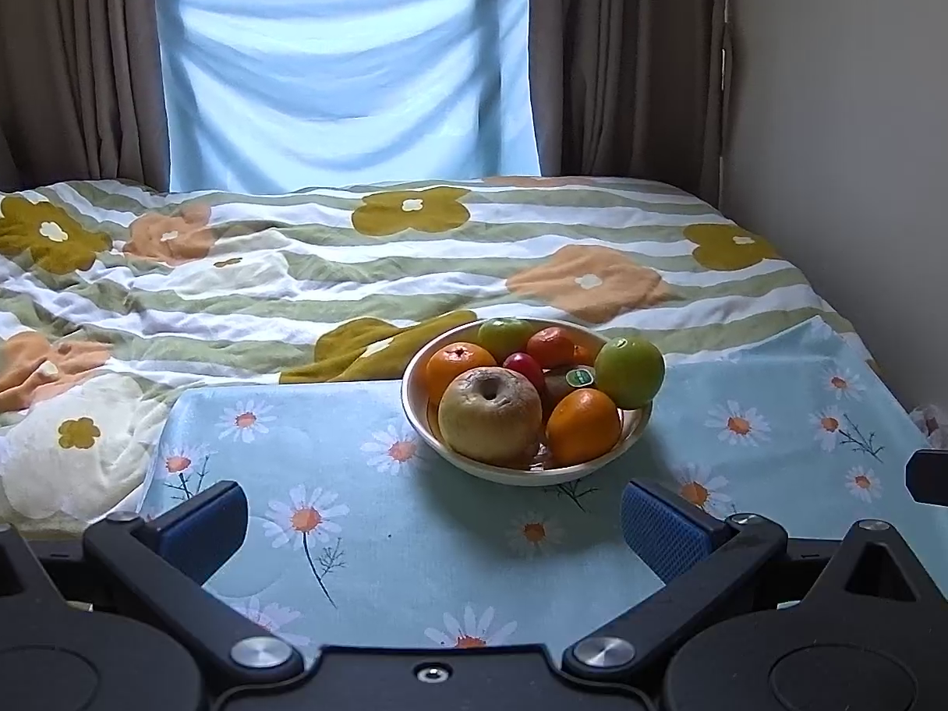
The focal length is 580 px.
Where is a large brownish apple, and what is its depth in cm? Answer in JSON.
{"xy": [491, 417], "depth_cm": 38.8}
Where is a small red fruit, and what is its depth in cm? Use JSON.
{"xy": [524, 369], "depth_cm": 45.0}
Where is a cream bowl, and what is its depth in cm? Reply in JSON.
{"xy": [482, 471], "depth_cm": 38.9}
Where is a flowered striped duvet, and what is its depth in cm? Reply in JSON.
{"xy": [287, 273], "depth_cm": 110.4}
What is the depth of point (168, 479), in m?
0.427
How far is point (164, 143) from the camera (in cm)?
156.1
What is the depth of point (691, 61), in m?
1.378
